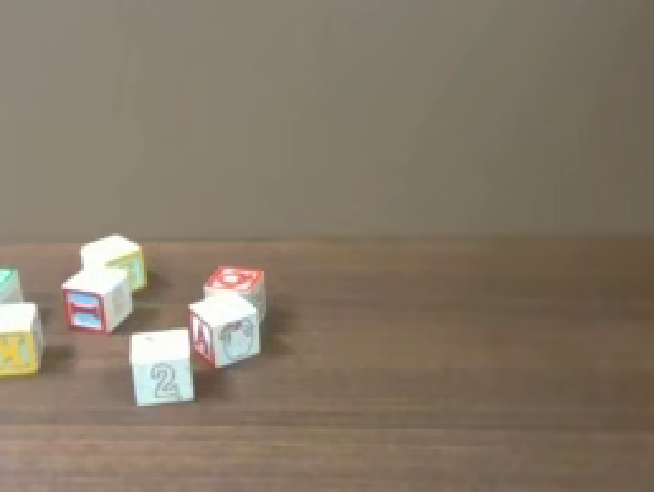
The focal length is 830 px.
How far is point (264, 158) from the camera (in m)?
0.61
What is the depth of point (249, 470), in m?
0.39
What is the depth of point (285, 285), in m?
0.56
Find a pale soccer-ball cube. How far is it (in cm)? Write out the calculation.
Pixel: (163, 371)
Endpoints: (158, 333), (164, 402)
Size in pixels = √((164 - 158)² + (402 - 333)²) = 69 px
True size ≈ 3.6 cm
Depth = focal length · true size / size in pixels = 830 · 3.6 / 69 = 43.3 cm
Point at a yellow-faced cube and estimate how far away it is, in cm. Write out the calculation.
Pixel: (11, 320)
Endpoints: (6, 304), (12, 375)
Size in pixels = √((12 - 6)² + (375 - 304)²) = 71 px
True size ≈ 4.0 cm
Depth = focal length · true size / size in pixels = 830 · 4.0 / 71 = 46.8 cm
